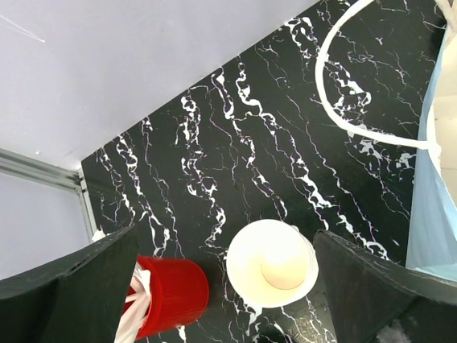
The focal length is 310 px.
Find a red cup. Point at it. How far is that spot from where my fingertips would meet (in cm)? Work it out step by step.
Where the fingertips would meet: at (225, 237), depth ≈ 14.9 cm
Red cup: at (179, 285), depth ≈ 42.5 cm
Ahead = object depth - fingertip depth = 42.5 - 14.9 = 27.6 cm
Right of the fingertips ≈ -6.7 cm
Down from the fingertips ≈ 10.2 cm
Straight-line distance = sqrt(ahead^2 + right^2 + down^2) = sqrt(27.6^2 + (-6.7)^2 + 10.2^2) = 30.2 cm
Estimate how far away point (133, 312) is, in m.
0.382
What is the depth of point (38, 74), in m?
0.455
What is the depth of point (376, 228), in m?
0.429
